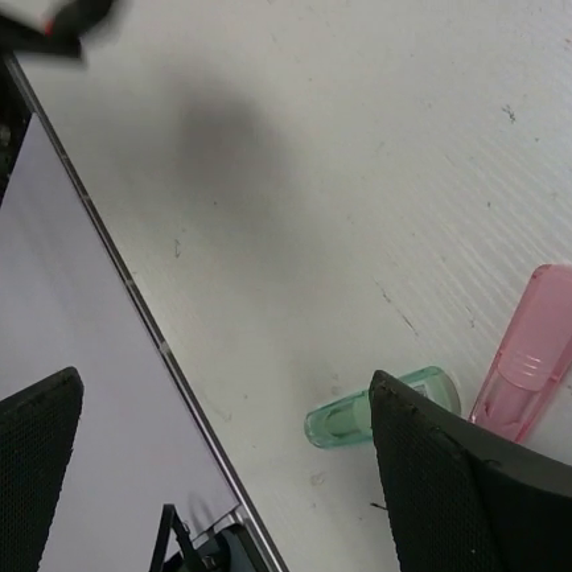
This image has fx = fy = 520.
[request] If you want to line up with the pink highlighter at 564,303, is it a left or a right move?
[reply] right
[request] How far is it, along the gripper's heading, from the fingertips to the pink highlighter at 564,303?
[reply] 47 mm
